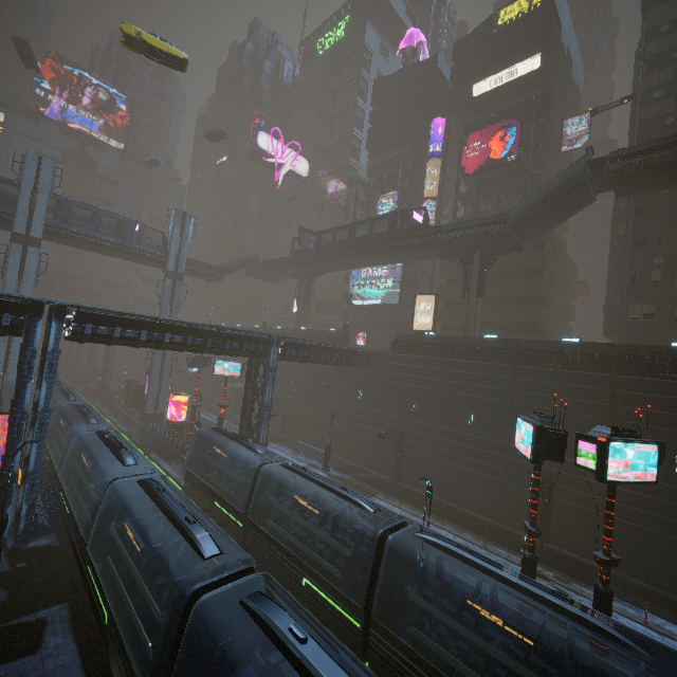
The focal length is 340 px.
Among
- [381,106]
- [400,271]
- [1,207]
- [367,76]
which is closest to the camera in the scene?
[1,207]

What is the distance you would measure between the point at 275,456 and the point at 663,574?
1164 inches

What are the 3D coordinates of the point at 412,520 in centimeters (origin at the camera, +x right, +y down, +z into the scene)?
(524, 1300, 2412)

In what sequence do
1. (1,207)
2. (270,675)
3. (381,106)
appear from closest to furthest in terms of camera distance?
(270,675) → (1,207) → (381,106)

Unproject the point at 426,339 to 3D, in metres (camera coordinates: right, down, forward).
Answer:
(8.45, 0.05, 32.38)

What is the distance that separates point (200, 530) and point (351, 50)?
283 ft

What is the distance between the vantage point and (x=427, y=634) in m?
12.4

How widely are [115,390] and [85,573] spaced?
5596 centimetres

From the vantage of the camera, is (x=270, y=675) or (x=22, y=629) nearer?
(x=270, y=675)

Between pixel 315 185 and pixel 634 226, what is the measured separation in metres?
56.0

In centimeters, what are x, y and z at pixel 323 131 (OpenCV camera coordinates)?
(-324, -4364, 7144)

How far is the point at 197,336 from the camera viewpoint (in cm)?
2283

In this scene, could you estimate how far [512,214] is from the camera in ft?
94.1

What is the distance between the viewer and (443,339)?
3131 centimetres

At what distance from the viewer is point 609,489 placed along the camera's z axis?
40.4 feet

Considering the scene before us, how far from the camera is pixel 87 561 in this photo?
13836mm

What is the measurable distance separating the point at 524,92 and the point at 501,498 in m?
44.3

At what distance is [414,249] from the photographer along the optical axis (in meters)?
35.8

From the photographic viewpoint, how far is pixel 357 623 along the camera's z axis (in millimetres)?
12320

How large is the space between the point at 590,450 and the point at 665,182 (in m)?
24.4

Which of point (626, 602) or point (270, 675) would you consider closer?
point (270, 675)

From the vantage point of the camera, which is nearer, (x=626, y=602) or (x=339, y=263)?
(x=626, y=602)

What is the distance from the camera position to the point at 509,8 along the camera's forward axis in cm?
4112
